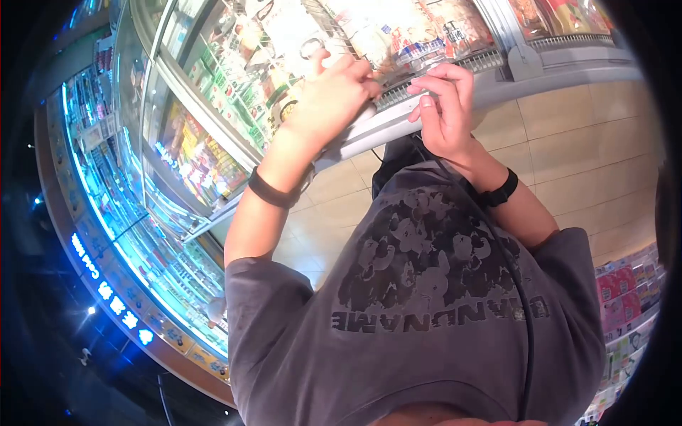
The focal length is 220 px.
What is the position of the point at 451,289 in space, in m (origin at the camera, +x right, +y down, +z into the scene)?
(0.117, 0.077, 0.196)

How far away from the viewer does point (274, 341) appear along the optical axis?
0.214m

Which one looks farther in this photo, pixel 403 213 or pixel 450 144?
pixel 403 213

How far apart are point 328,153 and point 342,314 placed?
32.2 cm

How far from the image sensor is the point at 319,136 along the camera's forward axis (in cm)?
26.1

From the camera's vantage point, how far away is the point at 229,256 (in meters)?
0.309

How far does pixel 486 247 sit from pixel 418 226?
0.115m

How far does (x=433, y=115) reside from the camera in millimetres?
222

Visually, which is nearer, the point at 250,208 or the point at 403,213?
the point at 250,208

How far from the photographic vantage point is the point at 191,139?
1.130 metres

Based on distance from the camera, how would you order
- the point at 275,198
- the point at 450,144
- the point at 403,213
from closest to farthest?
the point at 450,144, the point at 275,198, the point at 403,213

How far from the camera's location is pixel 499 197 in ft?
0.837

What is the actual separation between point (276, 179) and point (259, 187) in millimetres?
26

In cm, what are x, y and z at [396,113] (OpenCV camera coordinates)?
(9.7, -17.2, 33.0)

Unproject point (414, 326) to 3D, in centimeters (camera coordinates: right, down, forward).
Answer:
(7.1, 10.6, 18.0)

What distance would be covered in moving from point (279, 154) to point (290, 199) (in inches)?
2.62

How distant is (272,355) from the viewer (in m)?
0.200

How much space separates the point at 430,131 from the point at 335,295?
0.229 m

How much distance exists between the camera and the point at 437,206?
36.1 centimetres

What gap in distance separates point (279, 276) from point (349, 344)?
0.494 feet

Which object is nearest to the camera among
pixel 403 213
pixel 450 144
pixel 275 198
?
pixel 450 144

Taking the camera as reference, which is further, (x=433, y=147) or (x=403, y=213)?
(x=403, y=213)

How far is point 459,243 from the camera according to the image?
0.818 feet
